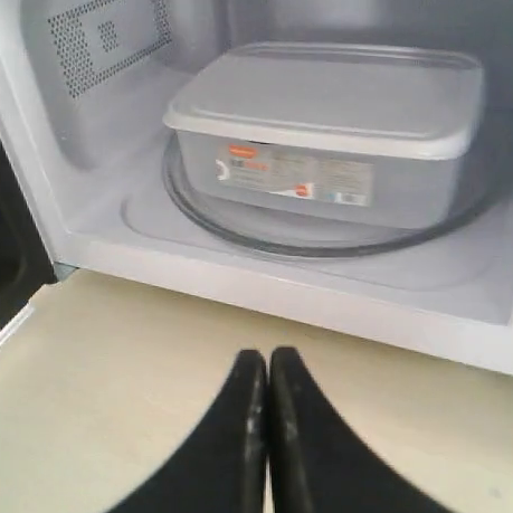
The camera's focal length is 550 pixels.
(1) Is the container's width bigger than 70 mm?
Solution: yes
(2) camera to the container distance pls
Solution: 298 mm
